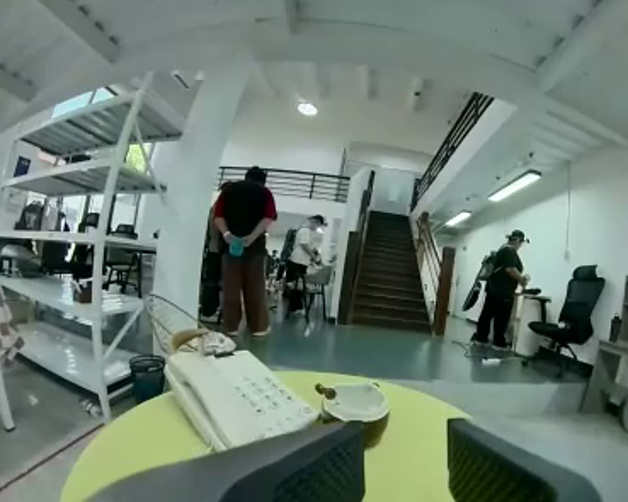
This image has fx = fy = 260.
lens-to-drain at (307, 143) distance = Not in this picture.
cup position in the image = (356, 402)
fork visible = 0.
